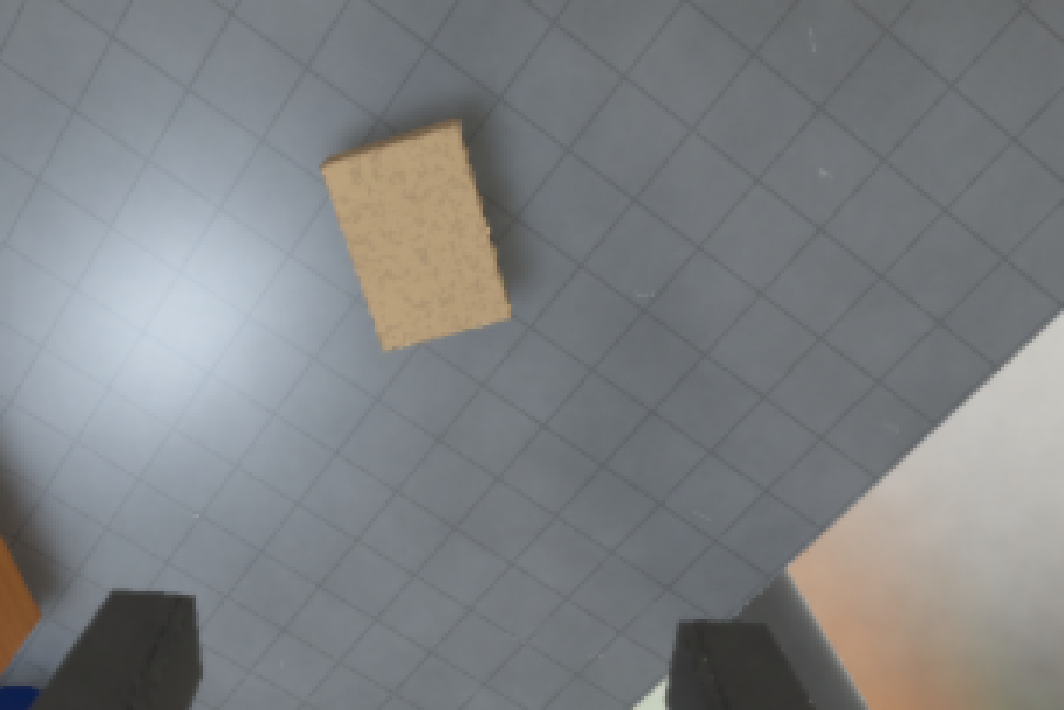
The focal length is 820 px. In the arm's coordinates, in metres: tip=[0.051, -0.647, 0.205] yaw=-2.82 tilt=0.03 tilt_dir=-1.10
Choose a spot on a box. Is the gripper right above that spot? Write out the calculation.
Box: at (418, 236)
Where the gripper would land: (450, 269)
Gap right in the image ≈ -0.011 m
Gap up in the image ≈ 0.011 m
Image right, in the arm's axes = (cos(yaw), sin(yaw)) = (cos(-2.82), sin(-2.82)) = (-0.949, -0.316)
Image up, in the arm's axes = (-sin(yaw), cos(yaw)) = (0.316, -0.949)
Move = gap right × image right + gap up × image up = -0.011 × (-0.949, -0.316) + 0.011 × (0.316, -0.949) = (0.014, -0.007) m
Goal = tip + move = (0.051, -0.647) + (0.014, -0.007) = (0.065, -0.654) m
Distance to move = √(0.014² + (-0.007)²) = 0.016 m
Lined up (within 0.02 m)? 0.016 < 0.02, so yes
